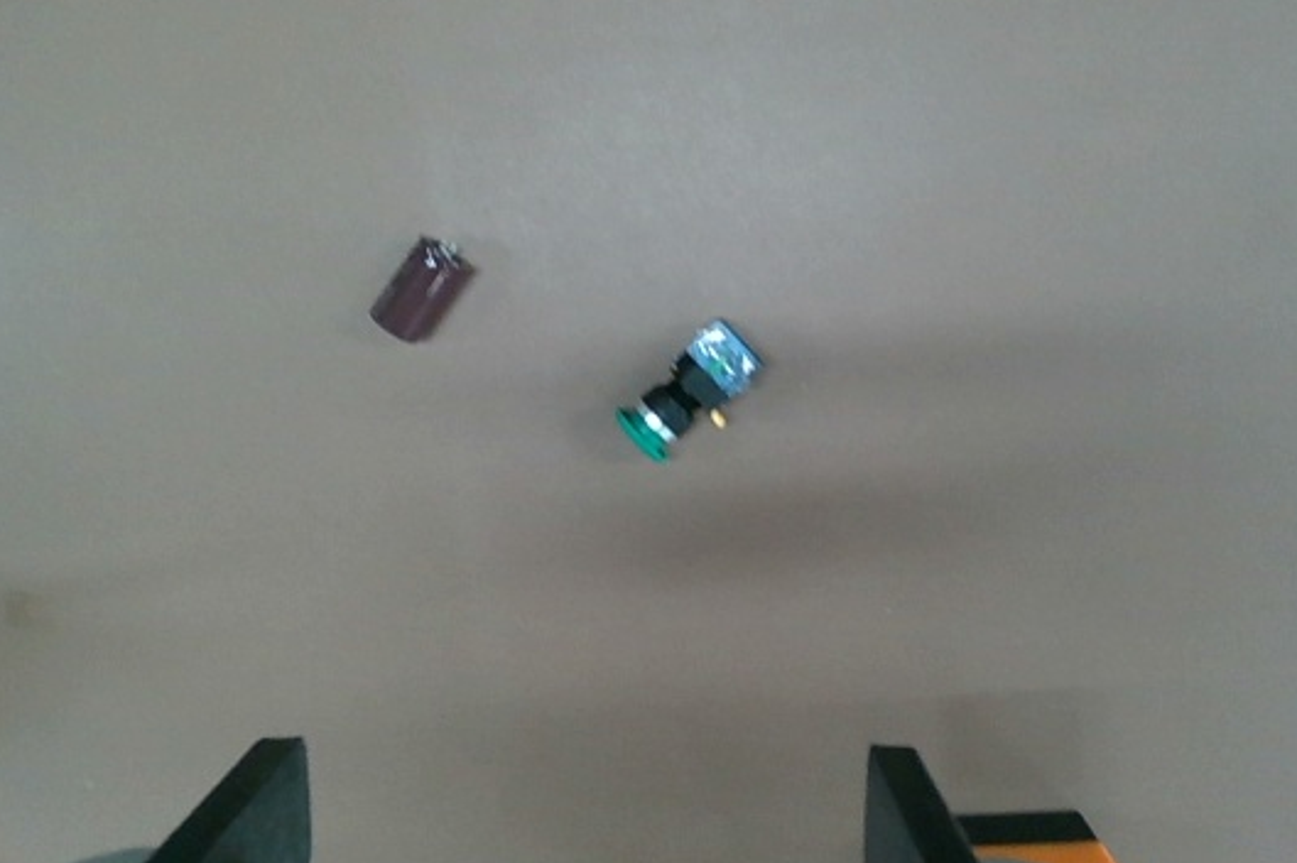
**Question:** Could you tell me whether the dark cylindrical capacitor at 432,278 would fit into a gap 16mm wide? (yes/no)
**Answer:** no

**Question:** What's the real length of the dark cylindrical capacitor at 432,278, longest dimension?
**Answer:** 56mm

